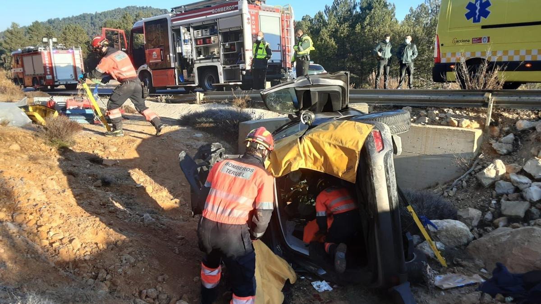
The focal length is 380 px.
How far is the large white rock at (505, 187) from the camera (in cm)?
464.8
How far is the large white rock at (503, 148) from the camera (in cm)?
527.0
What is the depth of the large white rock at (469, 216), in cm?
443.0
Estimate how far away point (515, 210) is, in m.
4.215
